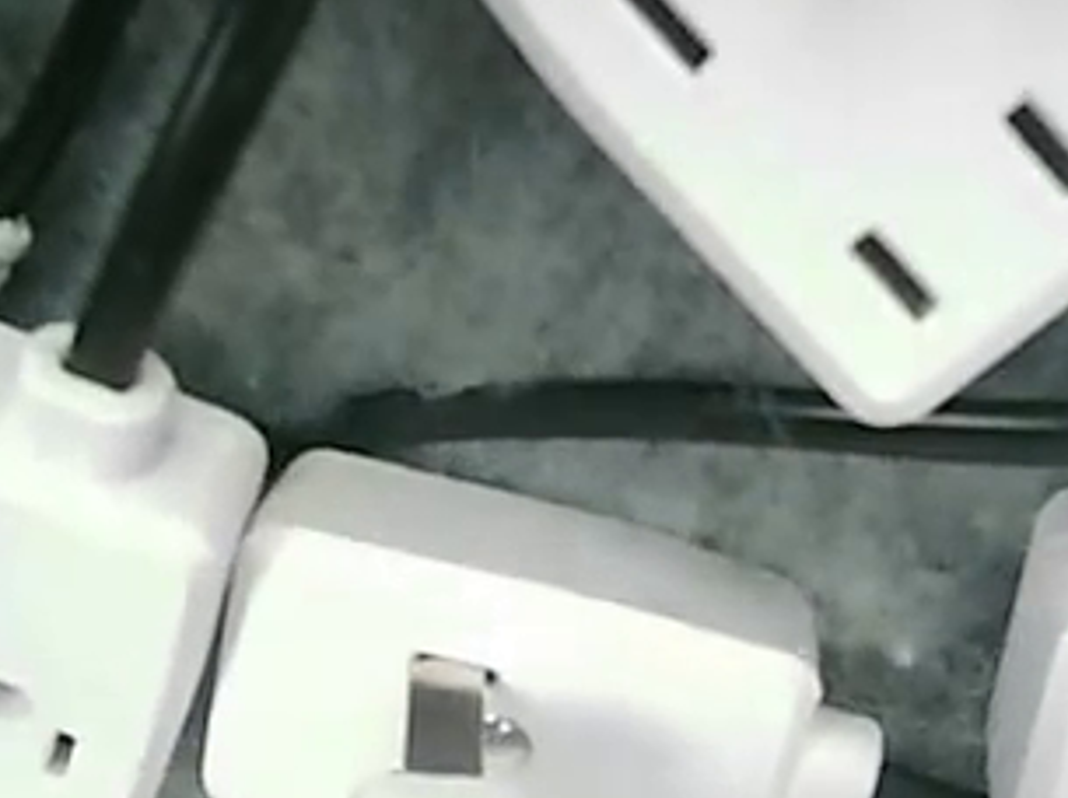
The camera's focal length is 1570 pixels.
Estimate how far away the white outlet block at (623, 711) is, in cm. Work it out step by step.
True span ≈ 6.1 cm
Edge pixels: (227, 620), (878, 770)
Apparent span = √((878 - 227)² + (770 - 620)²) = 668 px
Distance = focal length · true span / apparent span = 1570 · 6.1 / 668 = 14.3 cm
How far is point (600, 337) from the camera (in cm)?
13.2
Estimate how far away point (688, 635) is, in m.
0.135
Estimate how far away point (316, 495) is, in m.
0.141
